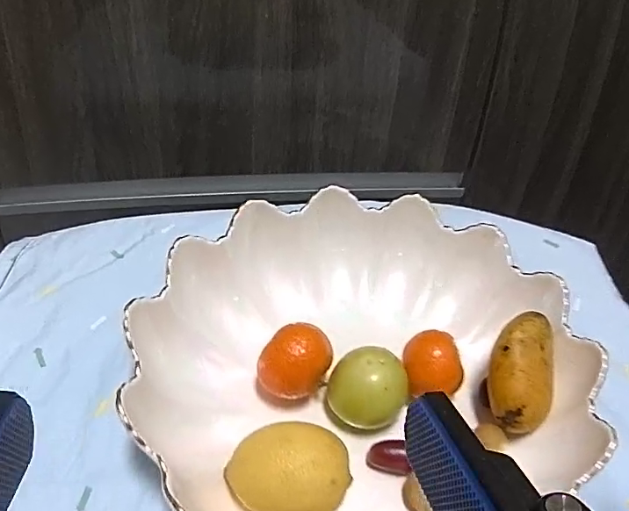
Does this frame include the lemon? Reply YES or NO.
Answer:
YES.
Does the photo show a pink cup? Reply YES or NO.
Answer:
NO.
